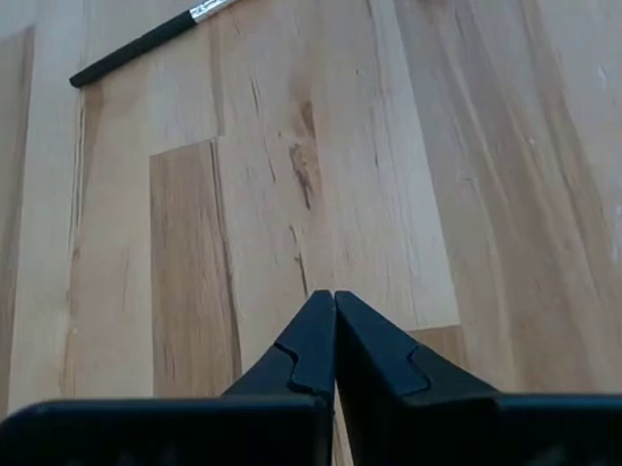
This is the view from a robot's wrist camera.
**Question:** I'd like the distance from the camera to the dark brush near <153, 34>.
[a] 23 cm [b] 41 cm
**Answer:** [a]

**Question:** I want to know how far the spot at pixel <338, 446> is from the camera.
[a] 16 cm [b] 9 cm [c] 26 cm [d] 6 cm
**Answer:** [a]

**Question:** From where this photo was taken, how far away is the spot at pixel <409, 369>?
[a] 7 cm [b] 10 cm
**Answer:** [a]

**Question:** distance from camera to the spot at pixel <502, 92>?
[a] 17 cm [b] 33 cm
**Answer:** [a]

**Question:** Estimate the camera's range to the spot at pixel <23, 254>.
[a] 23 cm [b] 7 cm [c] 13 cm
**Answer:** [a]

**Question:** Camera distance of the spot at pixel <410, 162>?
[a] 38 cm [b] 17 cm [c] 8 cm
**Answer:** [b]

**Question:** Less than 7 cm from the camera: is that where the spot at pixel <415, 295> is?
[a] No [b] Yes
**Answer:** [a]

